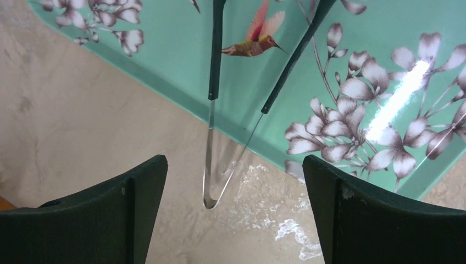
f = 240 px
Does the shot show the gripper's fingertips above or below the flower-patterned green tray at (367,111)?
Below
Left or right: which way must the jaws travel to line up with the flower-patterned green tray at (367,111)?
Right
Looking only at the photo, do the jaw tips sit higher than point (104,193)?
Yes
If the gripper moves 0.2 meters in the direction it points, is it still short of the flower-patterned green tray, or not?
No
